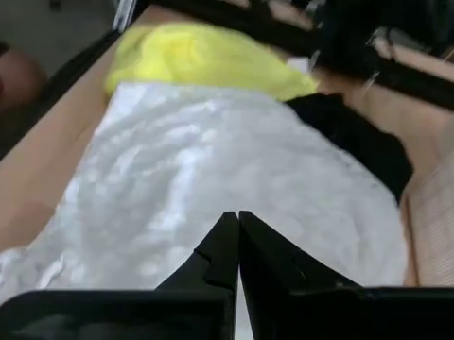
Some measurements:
If the robot turns its camera a little to the left, does the black cloth located at <375, 147> move toward the middle of the view? -> No
If a spotlight crossed the photo starting at the left edge, would it light the black cloth located at <375, 147> before or after lighting the centre? -> After
